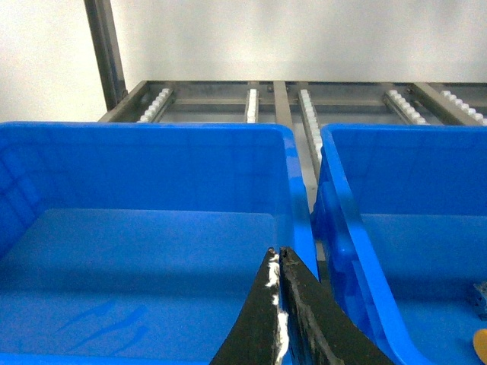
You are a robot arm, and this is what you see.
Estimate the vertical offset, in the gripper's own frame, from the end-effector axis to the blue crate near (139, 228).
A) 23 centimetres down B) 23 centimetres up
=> A)
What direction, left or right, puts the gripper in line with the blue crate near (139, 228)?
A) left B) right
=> A)
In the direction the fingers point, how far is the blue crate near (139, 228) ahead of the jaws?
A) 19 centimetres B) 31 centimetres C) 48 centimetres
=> B)
